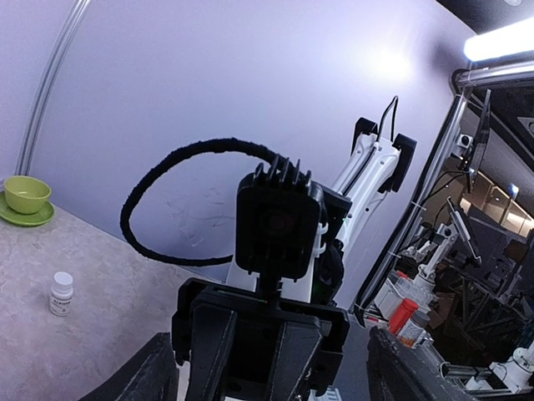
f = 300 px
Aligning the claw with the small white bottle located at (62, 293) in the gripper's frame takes 27.7 cm left and 16.4 cm down.
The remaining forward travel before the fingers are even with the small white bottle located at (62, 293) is 16.8 cm.
